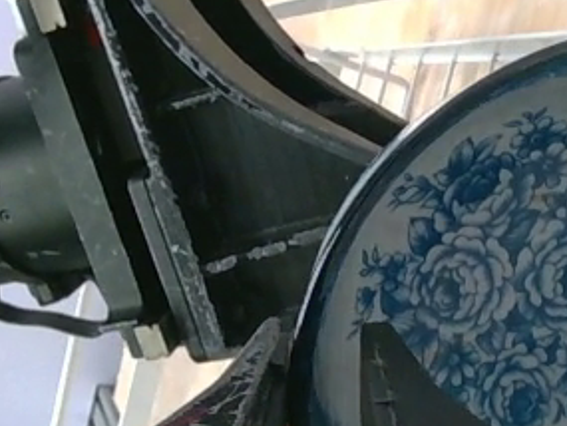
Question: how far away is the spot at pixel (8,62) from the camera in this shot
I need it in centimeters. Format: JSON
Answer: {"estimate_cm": 82.3}

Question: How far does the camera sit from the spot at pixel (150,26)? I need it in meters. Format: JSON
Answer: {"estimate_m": 0.174}

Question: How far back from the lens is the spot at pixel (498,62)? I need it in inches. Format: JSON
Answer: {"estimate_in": 13.9}

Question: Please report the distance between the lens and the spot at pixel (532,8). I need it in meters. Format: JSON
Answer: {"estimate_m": 0.337}

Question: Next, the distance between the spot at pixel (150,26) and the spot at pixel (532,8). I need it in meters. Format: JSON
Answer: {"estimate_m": 0.220}

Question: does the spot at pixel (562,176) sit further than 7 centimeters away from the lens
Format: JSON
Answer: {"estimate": true}

